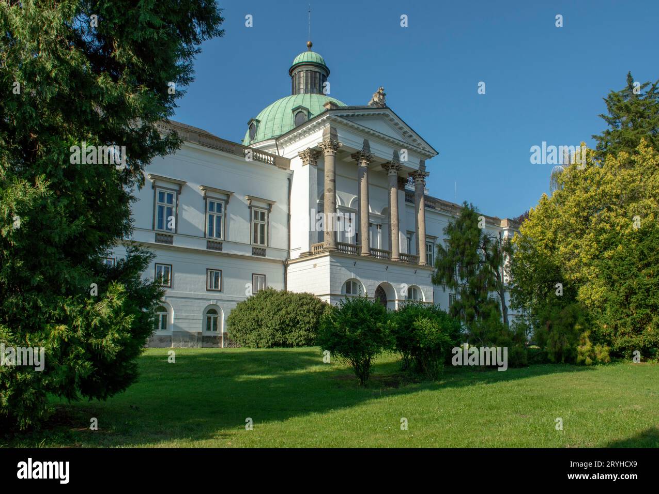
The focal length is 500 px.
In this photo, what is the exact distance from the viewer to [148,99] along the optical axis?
9.60m

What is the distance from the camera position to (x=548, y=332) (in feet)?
72.0

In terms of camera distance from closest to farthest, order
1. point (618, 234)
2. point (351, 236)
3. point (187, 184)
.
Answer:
point (618, 234) → point (187, 184) → point (351, 236)

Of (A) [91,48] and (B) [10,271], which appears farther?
(A) [91,48]

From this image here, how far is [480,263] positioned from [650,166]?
1283 centimetres

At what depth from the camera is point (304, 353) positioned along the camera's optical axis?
897 inches

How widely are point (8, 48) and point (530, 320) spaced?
2377 cm

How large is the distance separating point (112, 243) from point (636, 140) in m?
31.4

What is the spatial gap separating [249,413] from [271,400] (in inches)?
65.8

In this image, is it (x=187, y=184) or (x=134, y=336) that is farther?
(x=187, y=184)

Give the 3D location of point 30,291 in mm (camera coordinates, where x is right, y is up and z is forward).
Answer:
(-4647, -694, 7818)

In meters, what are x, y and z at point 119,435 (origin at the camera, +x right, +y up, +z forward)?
(-3.49, -3.12, 8.35)

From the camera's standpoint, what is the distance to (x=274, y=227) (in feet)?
113

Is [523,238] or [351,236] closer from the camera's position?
[523,238]

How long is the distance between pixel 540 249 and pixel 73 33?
23512mm

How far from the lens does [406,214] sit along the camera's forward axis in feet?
138

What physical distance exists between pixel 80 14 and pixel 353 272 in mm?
24601

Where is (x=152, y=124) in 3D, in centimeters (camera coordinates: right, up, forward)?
(-384, 265, 1094)

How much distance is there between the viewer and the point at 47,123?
28.4 ft

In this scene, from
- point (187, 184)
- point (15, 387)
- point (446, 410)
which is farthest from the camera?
point (187, 184)

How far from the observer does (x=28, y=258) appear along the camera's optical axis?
7787 millimetres

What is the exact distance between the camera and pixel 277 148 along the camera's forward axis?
3748cm

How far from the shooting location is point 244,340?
1133 inches
